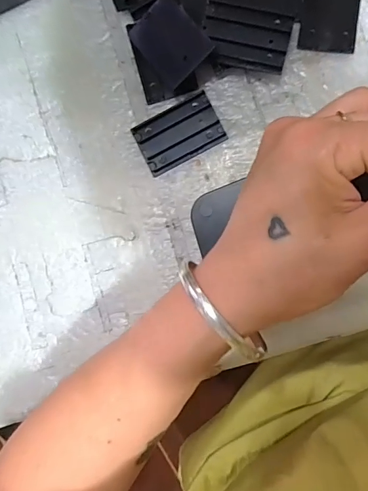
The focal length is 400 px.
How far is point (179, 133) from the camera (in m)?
0.256
